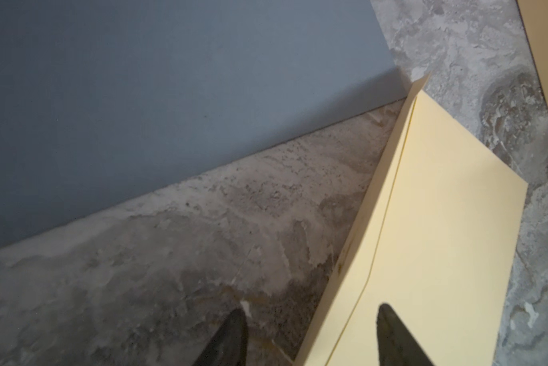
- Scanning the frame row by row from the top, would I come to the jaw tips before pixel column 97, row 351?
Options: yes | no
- yes
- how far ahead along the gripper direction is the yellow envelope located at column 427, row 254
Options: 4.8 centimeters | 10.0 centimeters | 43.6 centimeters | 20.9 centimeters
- 4.8 centimeters
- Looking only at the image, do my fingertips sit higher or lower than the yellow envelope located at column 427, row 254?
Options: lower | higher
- lower
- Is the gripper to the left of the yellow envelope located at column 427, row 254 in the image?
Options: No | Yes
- Yes
